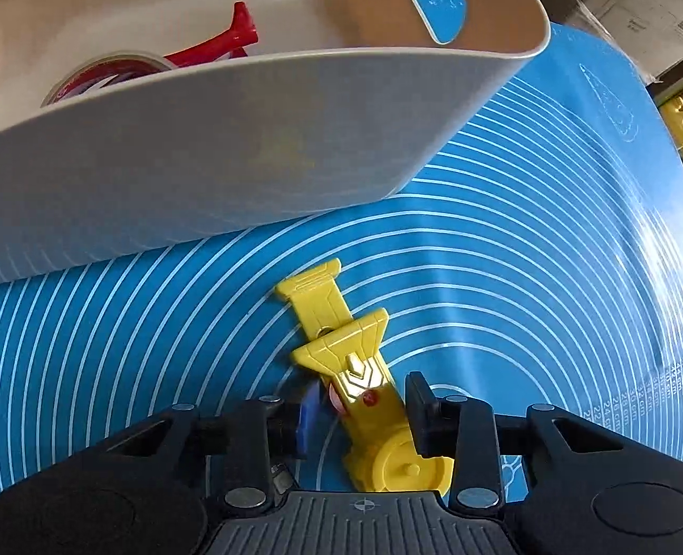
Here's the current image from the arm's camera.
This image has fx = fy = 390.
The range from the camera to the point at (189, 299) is 16.7 cm.
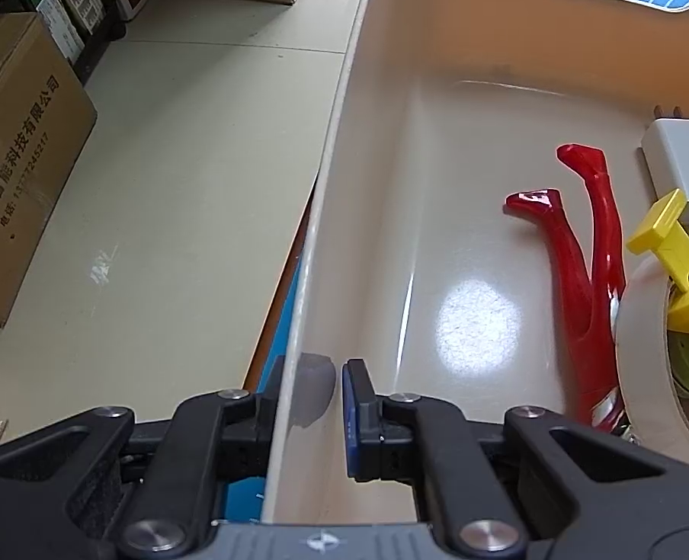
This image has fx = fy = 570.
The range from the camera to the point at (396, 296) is 21.9 cm.
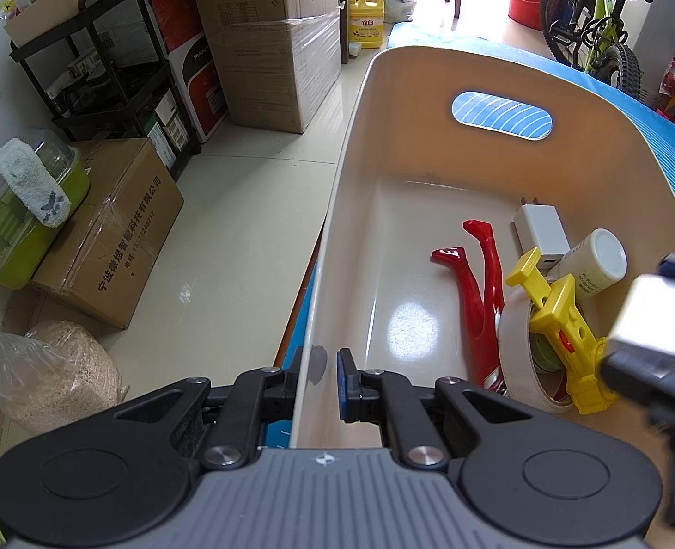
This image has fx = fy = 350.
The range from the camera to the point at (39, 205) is 44.0 cm.
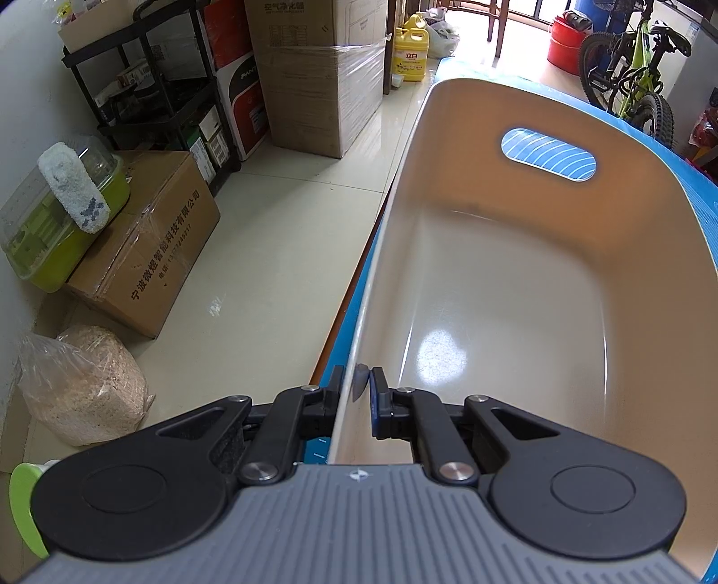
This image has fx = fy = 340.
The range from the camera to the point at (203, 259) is 77.4 cm.
